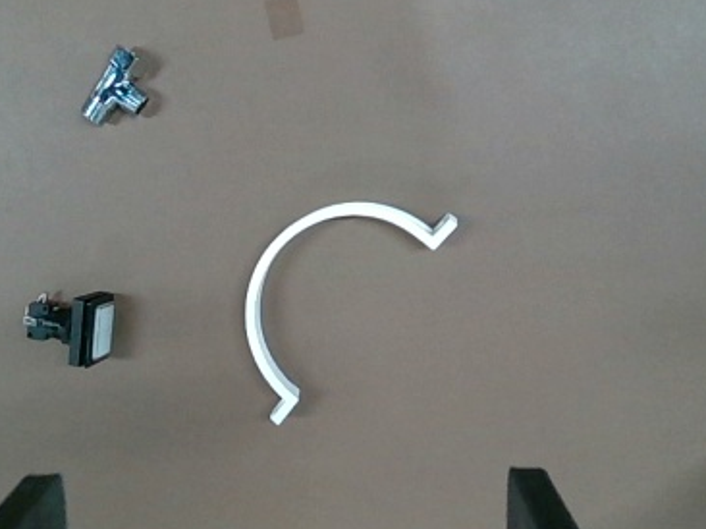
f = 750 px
Sideways adjustment for the white curved strip? Measure in cm. Use a full sentence.
=> The lateral shift required before the jaws line up with the white curved strip is 7.8 centimeters to the right.
Would a 20 centimeters advance of the TCP along its approach vector fall short of the white curved strip?
=> yep
